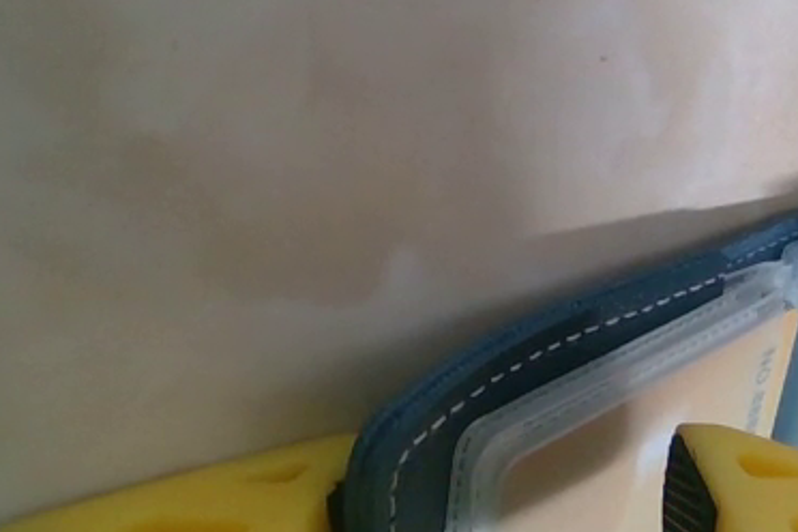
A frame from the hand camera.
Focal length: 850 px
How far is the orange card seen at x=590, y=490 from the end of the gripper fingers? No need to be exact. About 0.01m from the orange card seen at x=590, y=490.
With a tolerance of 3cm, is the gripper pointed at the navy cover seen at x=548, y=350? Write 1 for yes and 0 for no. 1
